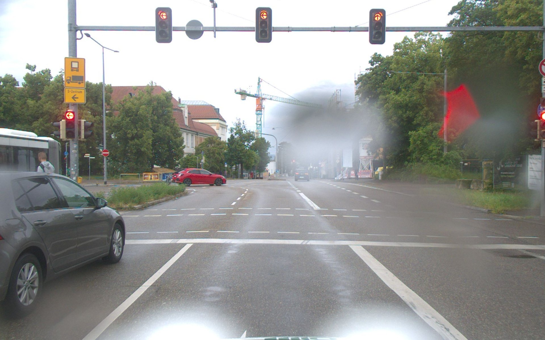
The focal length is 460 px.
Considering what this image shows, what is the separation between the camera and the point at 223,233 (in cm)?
1030

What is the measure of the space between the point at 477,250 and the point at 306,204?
1030 centimetres

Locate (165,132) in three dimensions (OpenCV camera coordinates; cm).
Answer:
(-1571, -474, 6481)

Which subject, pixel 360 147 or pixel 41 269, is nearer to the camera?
pixel 41 269

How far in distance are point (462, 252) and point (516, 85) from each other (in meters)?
17.3

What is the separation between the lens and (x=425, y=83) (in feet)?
144

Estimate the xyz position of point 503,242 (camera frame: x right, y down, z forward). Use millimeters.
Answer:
(4810, 1514, 9721)

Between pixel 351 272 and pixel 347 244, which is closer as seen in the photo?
pixel 351 272

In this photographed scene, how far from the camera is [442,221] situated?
13.3m

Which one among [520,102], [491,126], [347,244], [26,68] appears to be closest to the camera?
[347,244]

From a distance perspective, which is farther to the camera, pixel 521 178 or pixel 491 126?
pixel 491 126

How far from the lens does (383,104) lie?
4858 centimetres

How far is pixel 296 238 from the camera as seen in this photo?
32.1ft

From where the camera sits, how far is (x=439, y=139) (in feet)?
134

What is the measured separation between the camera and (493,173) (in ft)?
91.4

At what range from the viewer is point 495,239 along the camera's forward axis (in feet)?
32.7

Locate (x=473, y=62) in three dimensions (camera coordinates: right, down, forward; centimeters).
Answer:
(1033, -527, 2414)

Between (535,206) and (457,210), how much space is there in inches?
110

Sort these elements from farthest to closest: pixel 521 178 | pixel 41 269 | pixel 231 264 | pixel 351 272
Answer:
pixel 521 178 → pixel 231 264 → pixel 351 272 → pixel 41 269

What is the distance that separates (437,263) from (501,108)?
2325cm

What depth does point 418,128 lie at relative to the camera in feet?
145

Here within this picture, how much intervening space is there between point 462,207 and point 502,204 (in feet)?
5.76

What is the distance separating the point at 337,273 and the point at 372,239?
324cm
